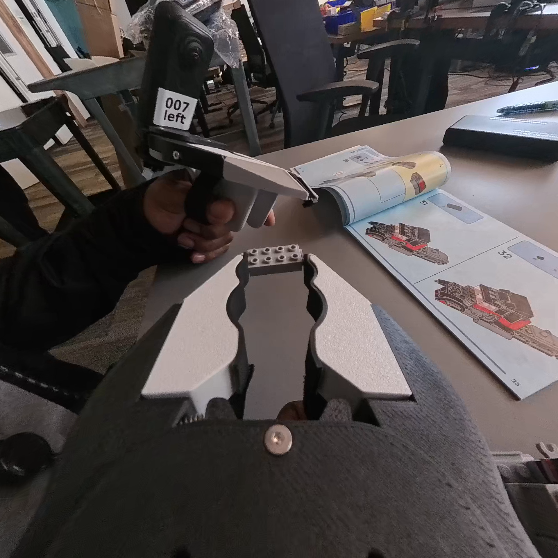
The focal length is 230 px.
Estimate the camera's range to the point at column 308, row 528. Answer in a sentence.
I'd estimate 40 mm.
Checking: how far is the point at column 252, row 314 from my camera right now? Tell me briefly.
Roughly 214 mm.
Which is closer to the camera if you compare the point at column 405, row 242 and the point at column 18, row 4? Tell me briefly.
Closer: the point at column 405, row 242
